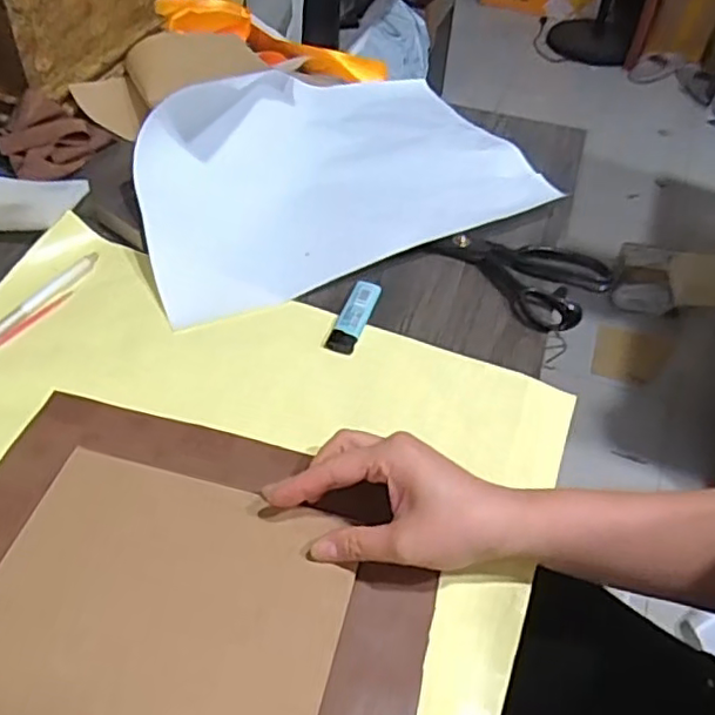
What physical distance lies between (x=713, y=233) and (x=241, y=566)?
1839 millimetres

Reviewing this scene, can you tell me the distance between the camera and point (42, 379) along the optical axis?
0.532 metres

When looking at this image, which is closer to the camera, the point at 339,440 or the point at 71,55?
the point at 339,440

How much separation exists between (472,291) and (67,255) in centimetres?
35.5

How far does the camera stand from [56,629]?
16.31 inches

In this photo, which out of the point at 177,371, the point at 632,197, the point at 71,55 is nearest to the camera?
the point at 177,371

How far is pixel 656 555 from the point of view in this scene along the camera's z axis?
0.427 metres

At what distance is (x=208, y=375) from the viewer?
0.558 m

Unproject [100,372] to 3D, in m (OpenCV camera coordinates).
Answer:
(-0.196, 0.011, 0.542)

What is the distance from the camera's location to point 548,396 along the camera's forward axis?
0.560 m

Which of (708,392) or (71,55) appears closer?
(71,55)

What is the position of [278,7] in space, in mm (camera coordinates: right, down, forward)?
(-131, -581, 1147)

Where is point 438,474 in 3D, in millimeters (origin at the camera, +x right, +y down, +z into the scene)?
(48, 70, 429)

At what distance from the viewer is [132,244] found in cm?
63.7

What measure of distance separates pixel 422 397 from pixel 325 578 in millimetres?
180

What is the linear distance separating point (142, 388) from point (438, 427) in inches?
9.15

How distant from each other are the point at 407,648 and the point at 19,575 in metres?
0.237

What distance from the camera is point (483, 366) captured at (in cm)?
56.9

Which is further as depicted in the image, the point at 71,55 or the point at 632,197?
the point at 632,197

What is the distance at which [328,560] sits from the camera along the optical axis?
44.8 cm

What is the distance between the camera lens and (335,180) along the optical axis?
725mm

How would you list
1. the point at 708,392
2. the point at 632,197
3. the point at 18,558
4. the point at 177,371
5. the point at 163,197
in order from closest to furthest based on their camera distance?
1. the point at 18,558
2. the point at 177,371
3. the point at 163,197
4. the point at 708,392
5. the point at 632,197

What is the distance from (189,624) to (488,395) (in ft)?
0.916
